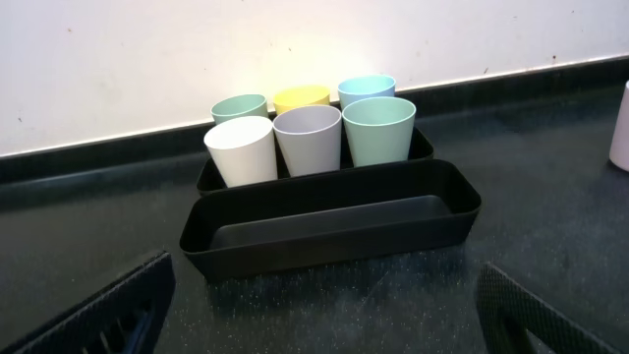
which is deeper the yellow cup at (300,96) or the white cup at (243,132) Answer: yellow cup
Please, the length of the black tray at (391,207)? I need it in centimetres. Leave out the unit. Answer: 30.9
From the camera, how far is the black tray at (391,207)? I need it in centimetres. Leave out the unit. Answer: 38.8
